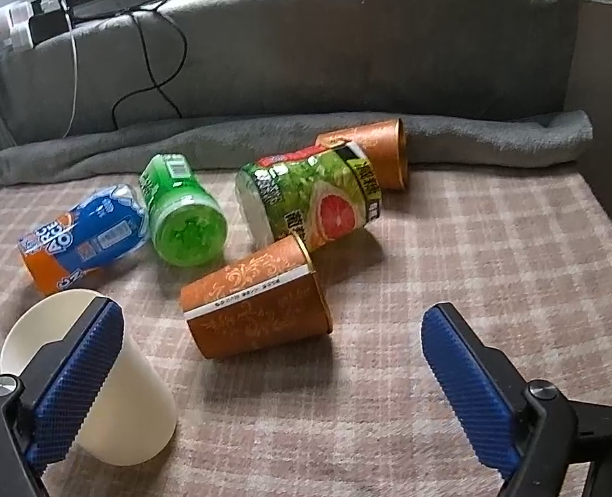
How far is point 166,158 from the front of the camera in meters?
0.369

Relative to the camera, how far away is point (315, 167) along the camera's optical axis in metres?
0.293

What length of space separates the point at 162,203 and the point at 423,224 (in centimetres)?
22.4

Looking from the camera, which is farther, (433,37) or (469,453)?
(433,37)

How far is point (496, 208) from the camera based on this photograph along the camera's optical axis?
0.347 m

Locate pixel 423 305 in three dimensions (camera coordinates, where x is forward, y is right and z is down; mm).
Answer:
(281, 86, 43)

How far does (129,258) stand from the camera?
1.159 ft

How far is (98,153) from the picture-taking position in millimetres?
467

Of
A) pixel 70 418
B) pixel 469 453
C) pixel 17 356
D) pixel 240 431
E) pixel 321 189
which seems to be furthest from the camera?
pixel 321 189

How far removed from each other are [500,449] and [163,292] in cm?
29.5

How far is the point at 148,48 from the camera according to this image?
0.399 meters

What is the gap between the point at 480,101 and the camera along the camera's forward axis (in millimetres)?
404

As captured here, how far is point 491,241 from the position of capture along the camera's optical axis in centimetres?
31.9

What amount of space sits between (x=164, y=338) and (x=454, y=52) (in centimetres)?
39.3

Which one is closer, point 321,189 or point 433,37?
point 321,189

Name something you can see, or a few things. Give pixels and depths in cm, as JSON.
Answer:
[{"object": "orange patterned cup", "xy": [258, 308], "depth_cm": 23.2}]

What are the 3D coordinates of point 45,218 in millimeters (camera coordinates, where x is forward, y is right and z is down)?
(416, -318, -28)

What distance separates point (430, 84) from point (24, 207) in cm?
53.8
